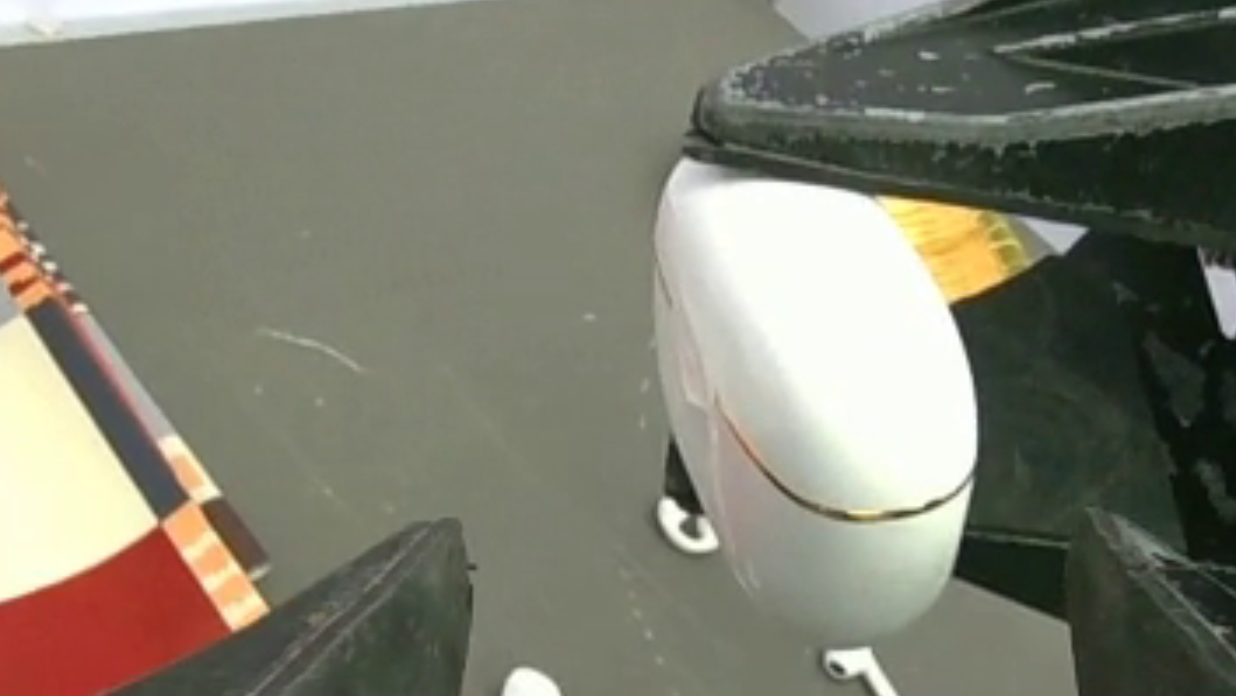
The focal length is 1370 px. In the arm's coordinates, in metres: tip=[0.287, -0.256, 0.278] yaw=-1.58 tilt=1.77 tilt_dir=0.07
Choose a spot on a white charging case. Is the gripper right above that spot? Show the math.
White charging case: at (817, 389)
Going straight down, the gripper lands at: (762, 552)
Error right in the image: about -0.006 m (measured in the arm's xy plane; from this camera angle, the point appears right of the landing spot)
Error up in the image: about -0.009 m (measured in the arm's xy plane; from this camera angle, the point appears above the landing spot)
Image right, in the arm's axes = (cos(yaw), sin(yaw)) = (cos(-1.58), sin(-1.58)) = (-0.009, -1.000)
Image up, in the arm's axes = (-sin(yaw), cos(yaw)) = (1.000, -0.009)
Move = error right * image right + error up * image up = -0.006 * (-0.009, -1.000) + (-0.009) * (1.000, -0.009) = (-0.009, 0.006) m
Goal = tip + move = (0.287, -0.256) + (-0.009, 0.006) = (0.278, -0.250) m
Length of the move = sqrt((-0.009)^2 + 0.006^2) = 0.011 m
Lined up (within 0.02 m)? 0.011 < 0.02, so yes
